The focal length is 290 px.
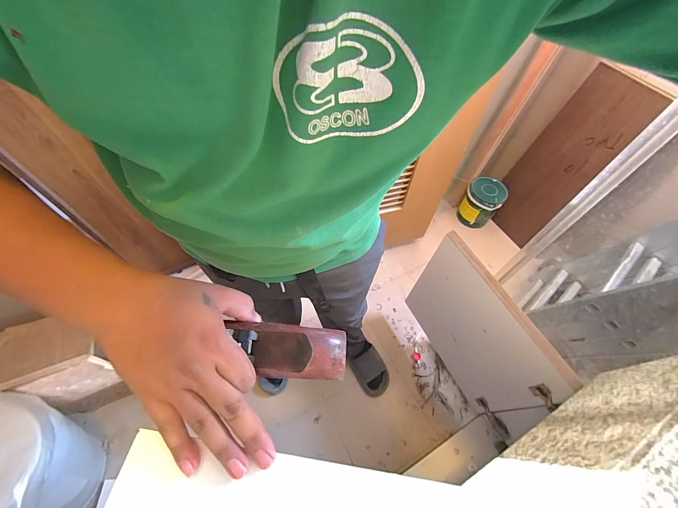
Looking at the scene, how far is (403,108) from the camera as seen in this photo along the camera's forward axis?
18.0 centimetres

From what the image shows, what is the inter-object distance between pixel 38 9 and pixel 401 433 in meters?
1.227

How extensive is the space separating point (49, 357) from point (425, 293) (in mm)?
1083

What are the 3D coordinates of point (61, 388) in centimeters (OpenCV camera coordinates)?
(-79.6, 38.8, 84.2)

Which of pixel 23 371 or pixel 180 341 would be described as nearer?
pixel 180 341

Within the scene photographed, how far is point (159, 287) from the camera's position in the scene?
231 mm

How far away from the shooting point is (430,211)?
4.390 ft

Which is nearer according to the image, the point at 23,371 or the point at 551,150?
the point at 23,371

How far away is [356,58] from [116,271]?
225mm

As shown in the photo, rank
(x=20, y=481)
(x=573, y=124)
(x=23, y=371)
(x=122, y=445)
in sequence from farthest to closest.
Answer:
(x=573, y=124), (x=122, y=445), (x=23, y=371), (x=20, y=481)

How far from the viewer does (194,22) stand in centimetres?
14.3

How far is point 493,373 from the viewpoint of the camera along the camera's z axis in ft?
2.691

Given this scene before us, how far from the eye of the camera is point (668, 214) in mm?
938

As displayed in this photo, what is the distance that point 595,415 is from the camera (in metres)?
0.416

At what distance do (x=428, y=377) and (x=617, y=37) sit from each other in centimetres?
117.5

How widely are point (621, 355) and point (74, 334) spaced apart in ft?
4.169

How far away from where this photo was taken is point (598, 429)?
1.246 feet

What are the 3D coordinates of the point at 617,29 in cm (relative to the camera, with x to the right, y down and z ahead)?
(13.6, -10.9, 14.3)

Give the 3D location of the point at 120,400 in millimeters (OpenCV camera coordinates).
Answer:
(-790, 531, 1061)

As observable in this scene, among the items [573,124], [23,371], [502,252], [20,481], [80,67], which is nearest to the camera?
[80,67]

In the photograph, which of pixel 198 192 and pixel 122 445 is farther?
pixel 122 445

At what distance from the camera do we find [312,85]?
0.542ft

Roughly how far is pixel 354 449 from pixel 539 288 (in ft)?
3.349
